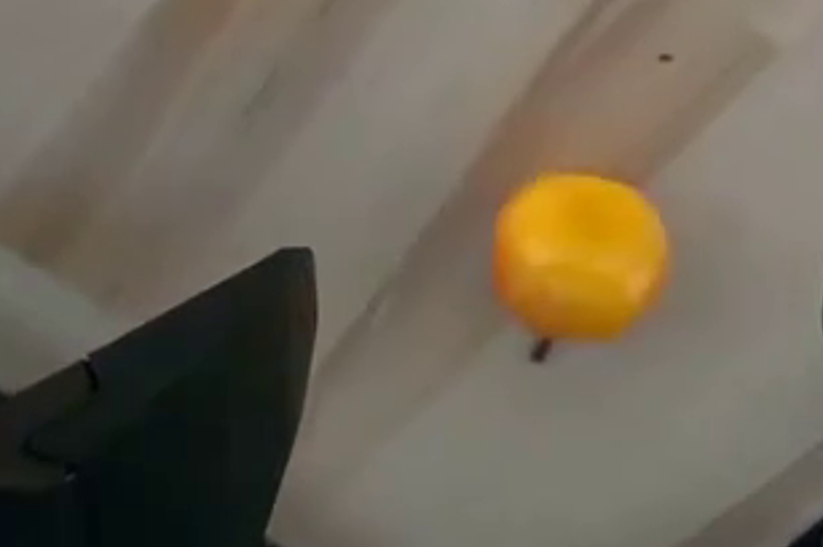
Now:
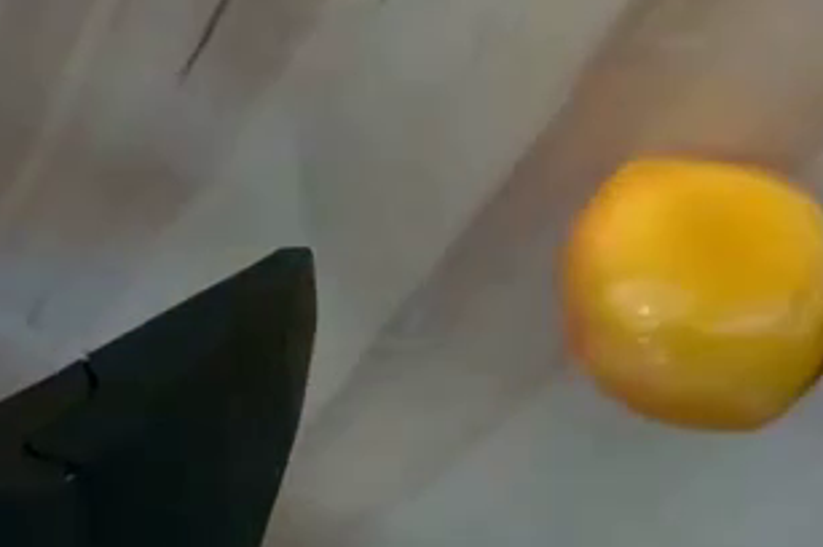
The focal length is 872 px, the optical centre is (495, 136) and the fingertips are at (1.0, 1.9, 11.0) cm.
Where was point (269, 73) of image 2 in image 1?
[294, 129]
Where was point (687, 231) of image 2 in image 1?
[571, 212]
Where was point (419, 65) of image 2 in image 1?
[395, 121]
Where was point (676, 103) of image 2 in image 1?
[562, 141]
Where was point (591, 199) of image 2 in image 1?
[512, 200]
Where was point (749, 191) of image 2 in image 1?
[612, 192]
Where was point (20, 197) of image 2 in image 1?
[112, 211]
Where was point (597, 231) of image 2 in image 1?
[515, 217]
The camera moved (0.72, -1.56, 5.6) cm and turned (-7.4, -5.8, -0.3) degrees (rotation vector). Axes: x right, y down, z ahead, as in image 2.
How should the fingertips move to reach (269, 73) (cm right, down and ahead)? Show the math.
Same point in image 1: (294, 129)
Lens distortion: small
Corrected for the turn = (294, 129) rotated by (7.4, 5.8, 0.3) degrees = (384, 16)
Parallax in x = 384 - 269 = 115 px
Pixels from centre = 384 - 495 = -111 px
Depth = (focal length × move right - pixels from centre × move ahead) / parallax = (872 × 0.72 - (-111) × 5.6) / 115 = (627.84 - (-621.6)) / 115 = 1249.44 / 115 = 10.9 cm
Right of the camera = (x - centre x) × depth / focal length = (269 - 495) × 10.9 / 872 = -2.8 cm
Down from the camera = (y - centre y) × depth / focal length = (73 - 136) × 10.9 / 872 = -0.8 cm
From the fingertips = (right, down, depth) - fingertips = (-2.8, -0.8, 10.9) - (1.0, 1.9, 11.0) = (-3.8, -2.7, -0.1) cm
Between the fingers? no
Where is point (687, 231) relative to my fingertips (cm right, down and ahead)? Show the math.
Same point in image 1: (571, 212)
Lens distortion: small
Corrected for the turn = (571, 212) rotated by (7.4, 5.8, 0.3) degrees = (661, 100)
Parallax in y = 100 - 231 = -131 px
Pixels from centre = 100 - 136 = -36 px
Depth = (focal length × move down - pixels from centre × move ahead) / parallax = (872 × (-1.56) - (-36) × 5.6) / (-131) = (-1360.32 - (-201.6)) / (-131) = -1158.72 / (-131) = 8.8 cm
Right of the camera = (x - centre x) × depth / focal length = (687 - 495) × 8.8 / 872 = 1.9 cm
Down from the camera = (y - centre y) × depth / focal length = (231 - 136) × 8.8 / 872 = 1.0 cm
From the fingertips = (right, down, depth) - fingertips = (1.9, 1.0, 8.8) - (1.0, 1.9, 11.0) = (0.9, -0.9, -2.2) cm
Between the fingers? maybe
